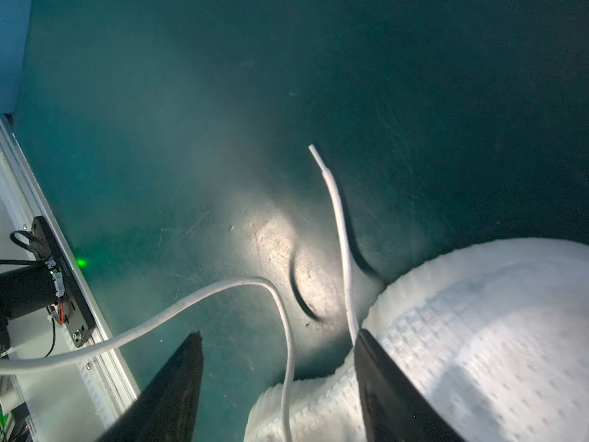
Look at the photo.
What's the depth of pixel 469,287 in this frame?
(A) 3.5 centimetres (B) 11.2 centimetres (C) 6.3 centimetres (D) 1.9 centimetres
B
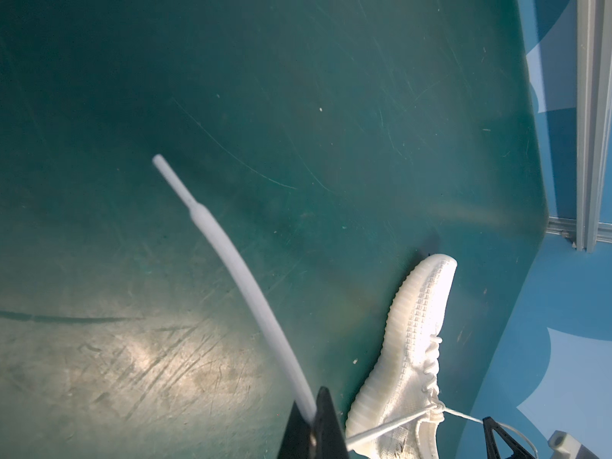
What's the depth of pixel 123,441 in this frame?
(A) 15.1 centimetres (B) 9.5 centimetres
A
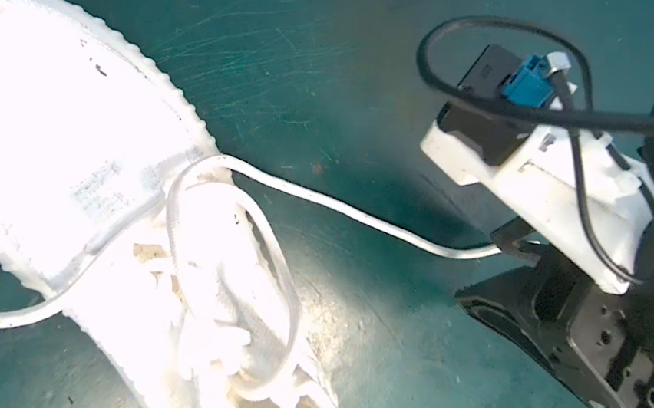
What's the depth of pixel 6,388 in this frame?
(A) 19.7 centimetres (B) 38.5 centimetres (C) 75.1 centimetres (D) 146.5 centimetres
A
